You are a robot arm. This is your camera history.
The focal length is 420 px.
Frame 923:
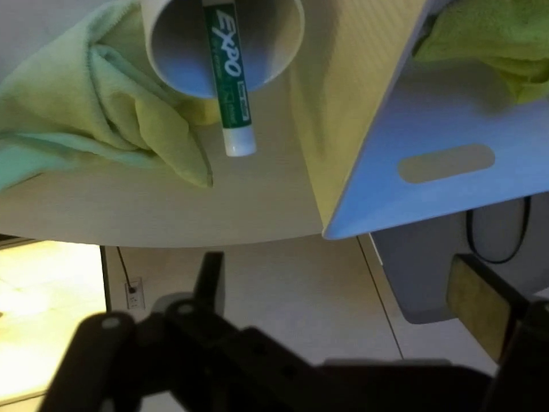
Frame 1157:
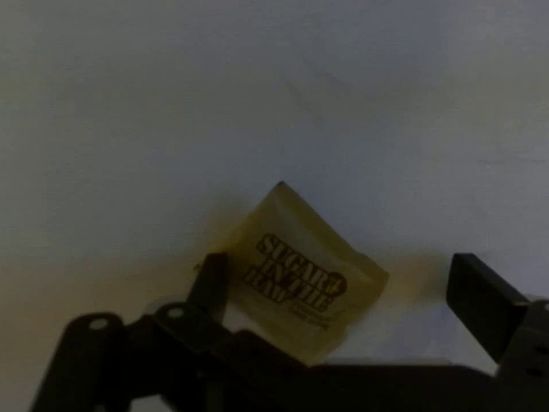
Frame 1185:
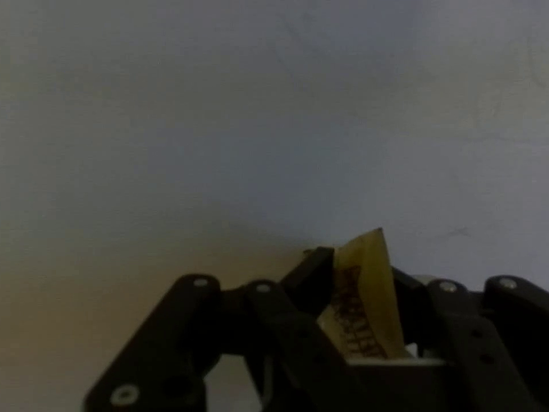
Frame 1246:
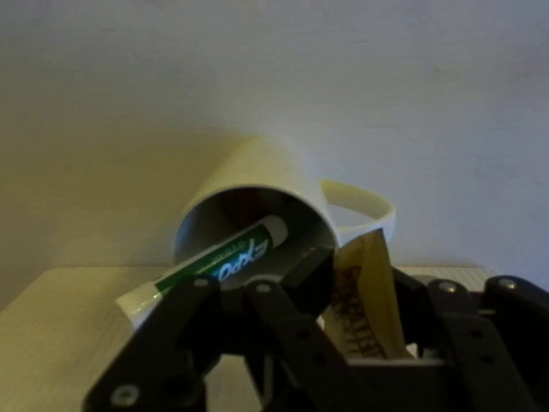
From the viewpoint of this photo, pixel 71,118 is 11.1 inches away.
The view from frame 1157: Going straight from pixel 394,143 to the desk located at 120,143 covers 3.8 inches.
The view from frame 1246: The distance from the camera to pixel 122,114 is 10.9 inches.
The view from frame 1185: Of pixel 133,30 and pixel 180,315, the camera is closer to pixel 180,315.
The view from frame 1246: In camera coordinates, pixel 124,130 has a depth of 11.1 inches.
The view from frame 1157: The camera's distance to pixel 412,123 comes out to 6.0 inches.
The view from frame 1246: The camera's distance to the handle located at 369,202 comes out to 11.2 inches.
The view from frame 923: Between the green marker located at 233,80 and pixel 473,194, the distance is 11.4 inches.
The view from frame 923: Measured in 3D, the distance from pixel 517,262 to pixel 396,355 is 26.9 inches.
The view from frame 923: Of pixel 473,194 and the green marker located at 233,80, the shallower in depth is the green marker located at 233,80.
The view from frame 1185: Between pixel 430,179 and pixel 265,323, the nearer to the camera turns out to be pixel 265,323.
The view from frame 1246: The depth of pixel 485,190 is 11.5 inches.
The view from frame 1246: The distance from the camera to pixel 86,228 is 12.5 inches.
